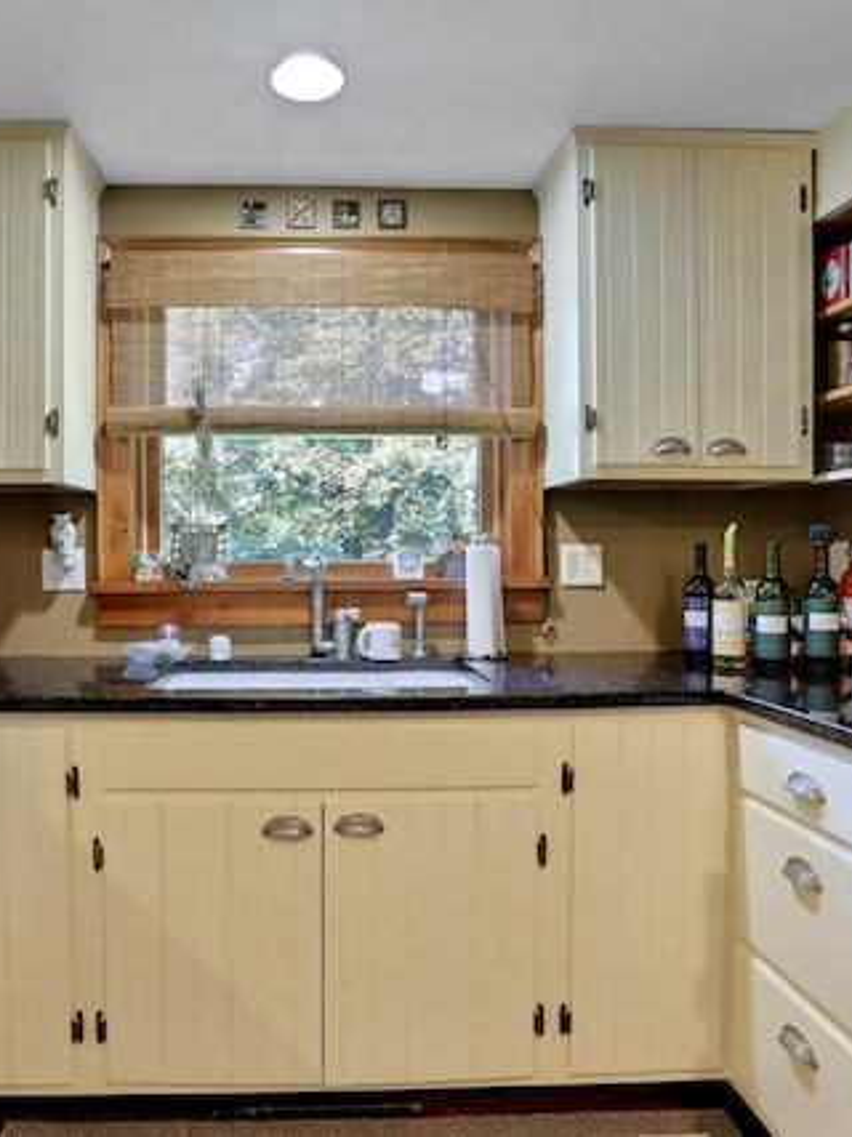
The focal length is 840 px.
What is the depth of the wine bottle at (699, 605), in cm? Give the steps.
Opposite edges: (701, 542), (694, 667)
True size ~ 32.0 cm
Size in pixels = sqrt((701 - 694)**2 + (667 - 542)**2) = 125 px
Distance from the camera = focal length * true size / size in pixels = 840 * 32.0 / 125 = 215.0 cm
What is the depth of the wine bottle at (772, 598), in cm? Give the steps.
Opposite edges: (772, 541), (772, 671)
True size ~ 30.8 cm
Size in pixels = 671 - 541 = 130 px
Distance from the camera = focal length * true size / size in pixels = 840 * 30.8 / 130 = 199.0 cm
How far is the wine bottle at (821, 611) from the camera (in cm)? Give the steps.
Opposite edges: (824, 524), (827, 677)
True size ~ 36.0 cm
Size in pixels = sqrt((827 - 824)**2 + (677 - 524)**2) = 153 px
Distance from the camera = focal length * true size / size in pixels = 840 * 36.0 / 153 = 197.6 cm
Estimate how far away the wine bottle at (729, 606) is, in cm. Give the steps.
Opposite edges: (729, 523), (729, 673)
True size ~ 35.0 cm
Size in pixels = 673 - 523 = 150 px
Distance from the camera = focal length * true size / size in pixels = 840 * 35.0 / 150 = 196.0 cm
